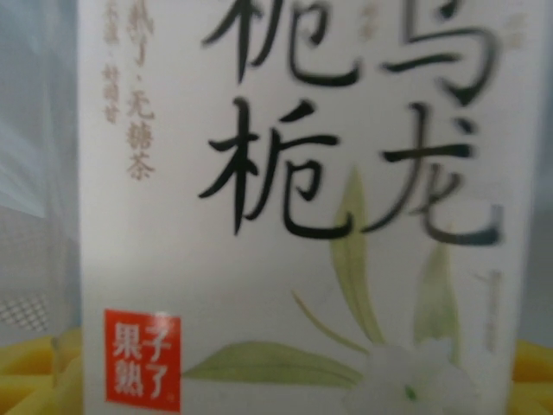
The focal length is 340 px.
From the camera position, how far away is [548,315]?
0.229 m

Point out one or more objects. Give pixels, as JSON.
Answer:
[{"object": "white-labelled bottle", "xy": [285, 216]}]

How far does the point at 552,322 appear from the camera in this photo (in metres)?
0.240
